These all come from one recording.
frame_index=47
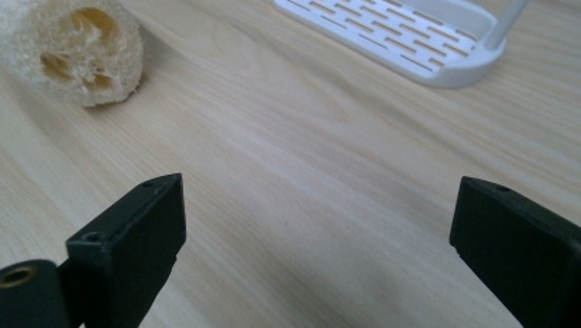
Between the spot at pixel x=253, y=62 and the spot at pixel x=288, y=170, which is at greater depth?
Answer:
spot at pixel x=253, y=62
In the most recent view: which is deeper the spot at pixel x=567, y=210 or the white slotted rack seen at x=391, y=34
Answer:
white slotted rack seen at x=391, y=34
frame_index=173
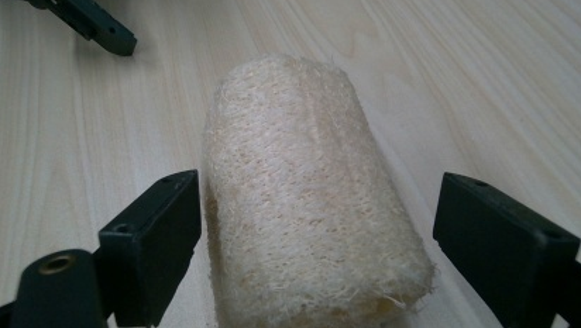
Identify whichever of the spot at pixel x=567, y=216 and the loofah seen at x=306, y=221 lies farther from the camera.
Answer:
spot at pixel x=567, y=216
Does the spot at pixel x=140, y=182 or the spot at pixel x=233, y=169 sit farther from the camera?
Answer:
spot at pixel x=140, y=182
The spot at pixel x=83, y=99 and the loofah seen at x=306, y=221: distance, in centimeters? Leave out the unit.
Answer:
16.6
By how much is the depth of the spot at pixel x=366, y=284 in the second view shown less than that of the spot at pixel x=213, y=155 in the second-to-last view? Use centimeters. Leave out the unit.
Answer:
9.4
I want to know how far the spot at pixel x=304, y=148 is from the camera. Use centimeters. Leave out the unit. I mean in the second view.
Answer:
8.4
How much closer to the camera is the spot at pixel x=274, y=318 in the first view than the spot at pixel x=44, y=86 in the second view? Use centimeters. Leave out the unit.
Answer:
5.5
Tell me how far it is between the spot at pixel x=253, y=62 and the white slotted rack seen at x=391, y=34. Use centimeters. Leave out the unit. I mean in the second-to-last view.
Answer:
9.3
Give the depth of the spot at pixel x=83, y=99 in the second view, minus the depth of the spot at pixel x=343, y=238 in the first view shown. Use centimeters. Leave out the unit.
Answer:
3.5
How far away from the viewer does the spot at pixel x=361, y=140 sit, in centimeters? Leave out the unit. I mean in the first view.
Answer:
16.4
